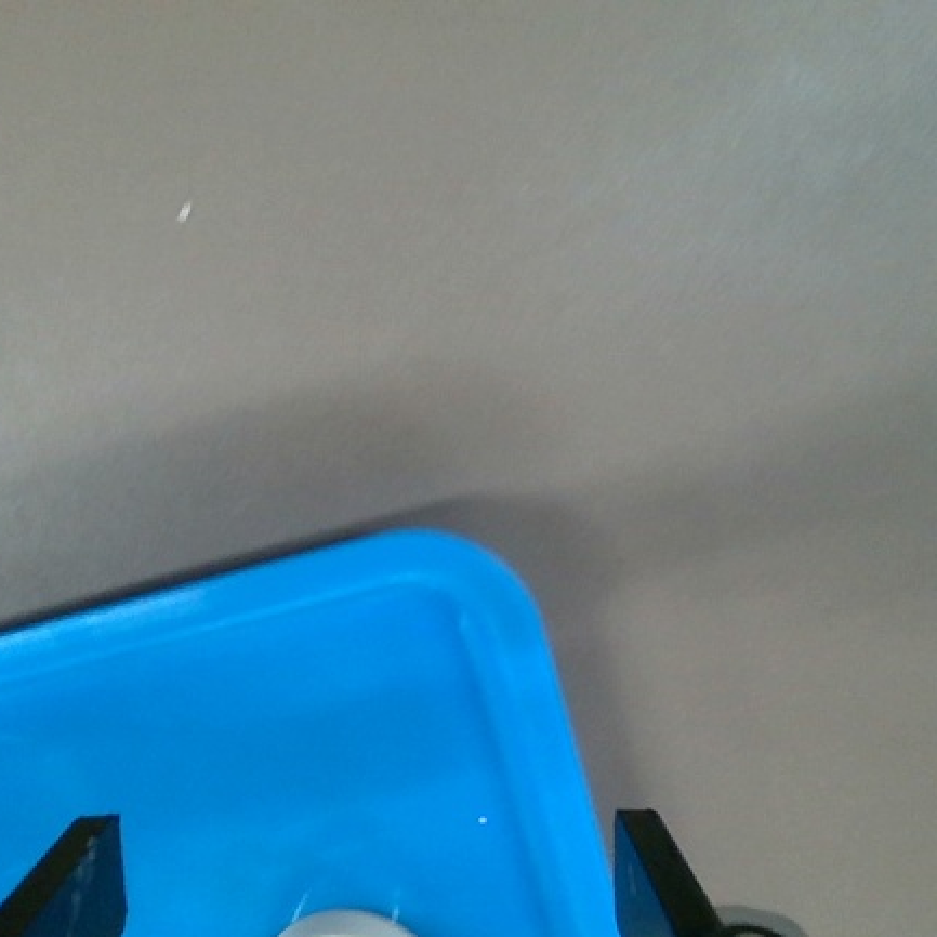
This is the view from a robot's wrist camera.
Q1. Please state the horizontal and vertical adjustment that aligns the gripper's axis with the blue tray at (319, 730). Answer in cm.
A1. Move the gripper 2.2 cm left and 2.0 cm down.

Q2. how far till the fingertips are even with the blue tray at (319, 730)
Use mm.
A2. Around 108 mm forward.

